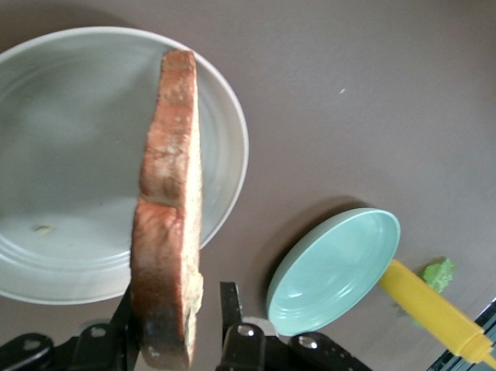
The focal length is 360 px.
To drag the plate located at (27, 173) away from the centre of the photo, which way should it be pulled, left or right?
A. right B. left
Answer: B.
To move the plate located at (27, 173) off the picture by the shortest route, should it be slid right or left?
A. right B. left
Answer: B.
